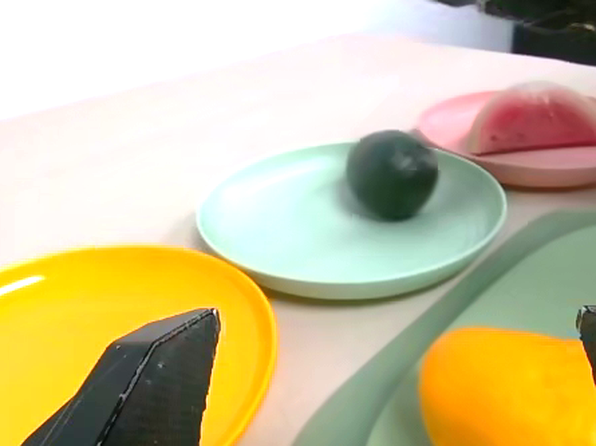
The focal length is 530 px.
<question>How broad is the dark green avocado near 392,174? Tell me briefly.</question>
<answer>About 59 mm across.</answer>
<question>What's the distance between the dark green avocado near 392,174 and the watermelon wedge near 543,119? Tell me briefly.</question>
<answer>I'd say 142 mm.</answer>
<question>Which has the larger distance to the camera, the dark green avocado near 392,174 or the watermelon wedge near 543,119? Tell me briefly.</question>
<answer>The watermelon wedge, it's more distant.</answer>
